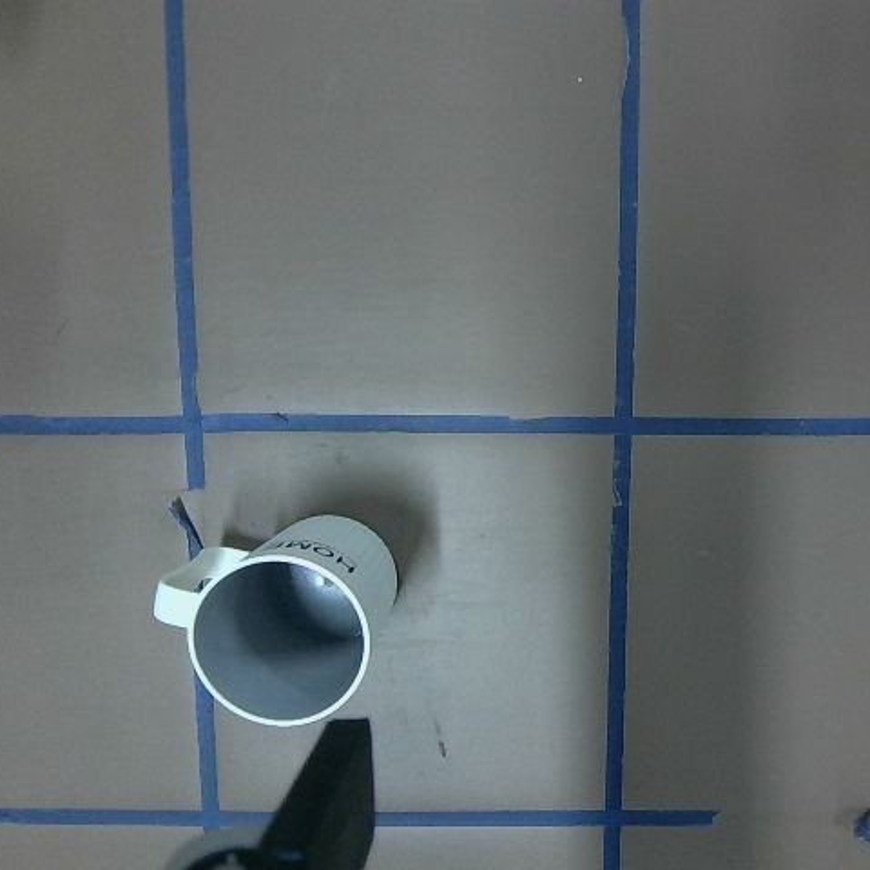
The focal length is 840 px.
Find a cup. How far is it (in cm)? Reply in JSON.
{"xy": [281, 620], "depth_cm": 47.7}
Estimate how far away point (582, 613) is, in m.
0.489
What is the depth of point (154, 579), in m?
0.482
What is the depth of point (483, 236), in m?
0.459
